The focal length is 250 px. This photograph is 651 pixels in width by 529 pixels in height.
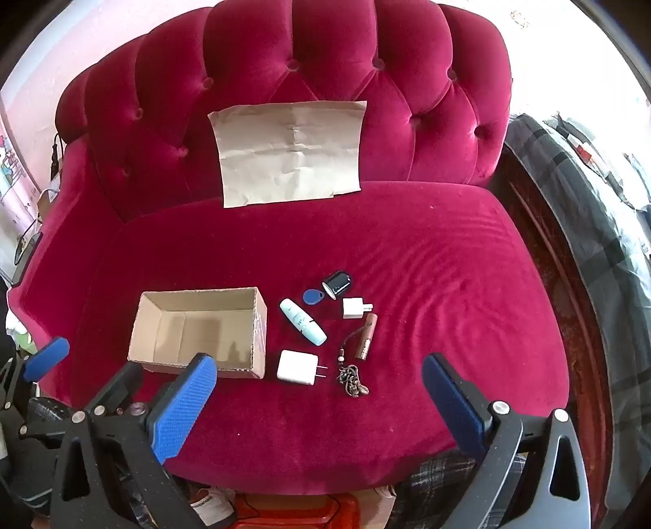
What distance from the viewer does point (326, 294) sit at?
0.408 m

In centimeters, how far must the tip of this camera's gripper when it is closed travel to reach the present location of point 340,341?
24.7

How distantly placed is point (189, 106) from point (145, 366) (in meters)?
0.515

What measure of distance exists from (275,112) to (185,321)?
0.417m

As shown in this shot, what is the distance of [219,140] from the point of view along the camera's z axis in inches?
17.07

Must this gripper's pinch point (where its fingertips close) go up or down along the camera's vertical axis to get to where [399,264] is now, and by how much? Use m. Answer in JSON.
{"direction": "up", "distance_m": 0.067}

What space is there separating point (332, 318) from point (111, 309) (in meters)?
0.468

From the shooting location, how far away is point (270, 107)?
14.85 inches

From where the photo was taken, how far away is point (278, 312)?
1.295ft

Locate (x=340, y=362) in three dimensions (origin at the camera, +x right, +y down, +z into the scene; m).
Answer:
(0.027, 0.118, 0.353)

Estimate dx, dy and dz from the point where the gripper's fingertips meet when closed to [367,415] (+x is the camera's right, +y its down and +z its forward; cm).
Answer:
(6.3, 15.2, 18.5)

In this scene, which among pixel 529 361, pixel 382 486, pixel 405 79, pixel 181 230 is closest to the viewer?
pixel 382 486

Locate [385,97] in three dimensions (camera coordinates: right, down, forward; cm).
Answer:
(13.3, -38.5, 40.7)

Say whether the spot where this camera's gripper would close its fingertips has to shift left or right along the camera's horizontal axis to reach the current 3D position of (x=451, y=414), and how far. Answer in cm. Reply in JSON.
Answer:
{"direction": "right", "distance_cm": 4.9}

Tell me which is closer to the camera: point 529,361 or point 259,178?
point 529,361

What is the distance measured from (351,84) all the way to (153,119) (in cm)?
44.6

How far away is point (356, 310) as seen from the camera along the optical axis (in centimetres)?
36.7

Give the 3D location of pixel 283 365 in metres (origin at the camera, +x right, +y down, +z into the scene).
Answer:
(-0.053, 0.116, 0.331)

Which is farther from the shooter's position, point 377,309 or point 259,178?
point 259,178

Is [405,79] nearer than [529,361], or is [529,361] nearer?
[529,361]

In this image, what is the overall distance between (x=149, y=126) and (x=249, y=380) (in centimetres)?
59.0

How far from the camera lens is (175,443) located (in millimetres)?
65

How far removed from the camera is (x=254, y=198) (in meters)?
0.518

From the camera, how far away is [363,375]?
1.126 feet

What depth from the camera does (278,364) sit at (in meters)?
0.333

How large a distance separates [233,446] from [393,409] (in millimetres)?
239

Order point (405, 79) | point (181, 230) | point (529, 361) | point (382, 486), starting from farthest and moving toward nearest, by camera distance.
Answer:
point (181, 230) → point (405, 79) → point (529, 361) → point (382, 486)
